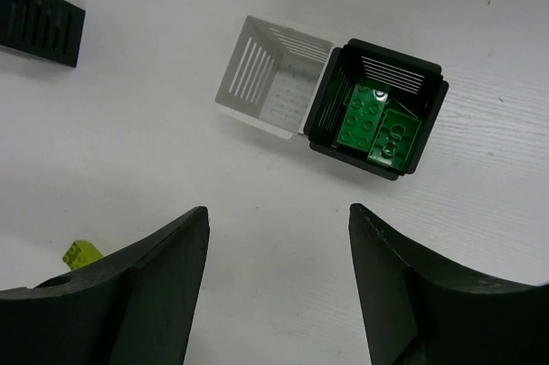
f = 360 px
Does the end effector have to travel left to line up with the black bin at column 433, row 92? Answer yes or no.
no

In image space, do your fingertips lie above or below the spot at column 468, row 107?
The fingertips appear below the spot at column 468, row 107 in the picture.

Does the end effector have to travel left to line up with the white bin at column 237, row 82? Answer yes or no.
yes

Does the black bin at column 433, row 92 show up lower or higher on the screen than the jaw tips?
The black bin at column 433, row 92 is higher in the image.

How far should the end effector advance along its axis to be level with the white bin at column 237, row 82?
17.4 cm forward.

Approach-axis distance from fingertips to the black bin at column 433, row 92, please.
Looks like 12.5 cm.

